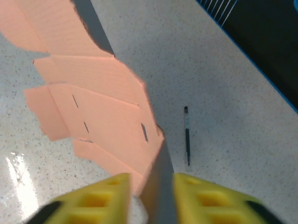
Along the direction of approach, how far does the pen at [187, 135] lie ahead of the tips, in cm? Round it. 26 centimetres.
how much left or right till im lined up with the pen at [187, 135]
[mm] 78 millimetres right.
